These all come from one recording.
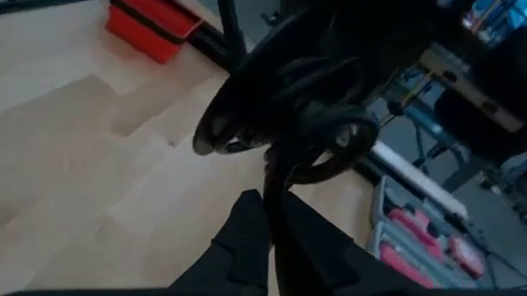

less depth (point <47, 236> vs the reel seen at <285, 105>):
the reel seen at <285, 105>
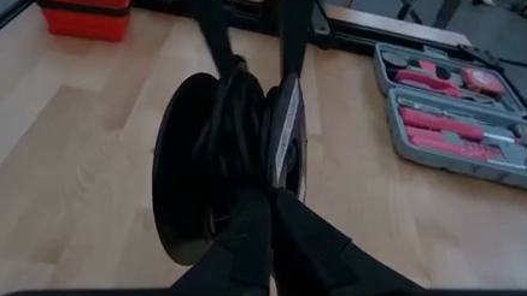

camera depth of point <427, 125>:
49.2 cm
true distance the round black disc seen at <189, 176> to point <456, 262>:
32.4 cm
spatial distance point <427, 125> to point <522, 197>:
12.7 cm
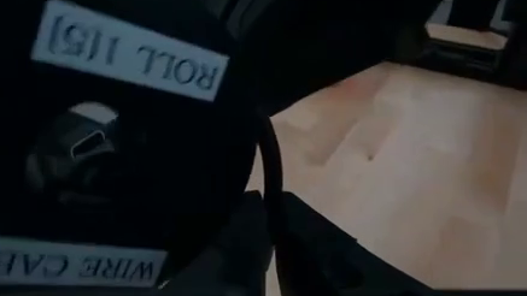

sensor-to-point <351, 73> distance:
12.3 cm
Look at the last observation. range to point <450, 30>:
67.1 cm
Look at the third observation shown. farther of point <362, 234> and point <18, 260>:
point <362, 234>
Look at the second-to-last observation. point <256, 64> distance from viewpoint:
54.1 cm
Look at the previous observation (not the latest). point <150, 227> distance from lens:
31.5 cm
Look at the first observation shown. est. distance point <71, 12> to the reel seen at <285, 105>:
47.7 cm
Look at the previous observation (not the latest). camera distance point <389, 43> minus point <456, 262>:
27.2 cm
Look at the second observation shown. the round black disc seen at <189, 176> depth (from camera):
12.9 cm
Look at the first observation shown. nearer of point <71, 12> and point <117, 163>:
point <117, 163>
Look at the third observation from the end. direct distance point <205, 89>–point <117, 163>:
22.0 cm
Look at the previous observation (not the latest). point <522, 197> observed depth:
46.0 cm
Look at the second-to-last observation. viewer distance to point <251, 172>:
12.0 cm
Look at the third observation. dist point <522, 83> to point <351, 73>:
53.2 cm
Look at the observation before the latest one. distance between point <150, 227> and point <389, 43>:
49.4 cm
